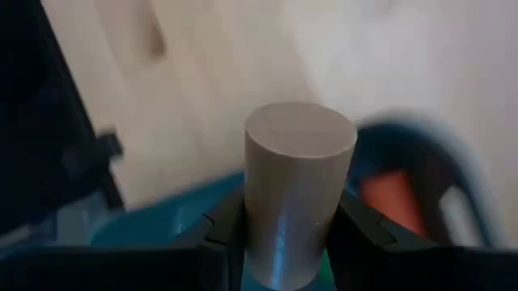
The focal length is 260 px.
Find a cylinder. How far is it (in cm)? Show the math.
Position in the image: (299, 134)
Edge pixels: (244, 195), (339, 196)
Apparent span = √((339 - 244)² + (196 - 195)²) = 95 px
Actual span ≈ 2.7 cm
Distance = focal length · actual span / apparent span = 260 · 2.7 / 95 = 7.4 cm
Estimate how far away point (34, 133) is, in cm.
24.8
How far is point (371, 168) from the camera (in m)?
0.193
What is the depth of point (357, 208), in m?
0.078
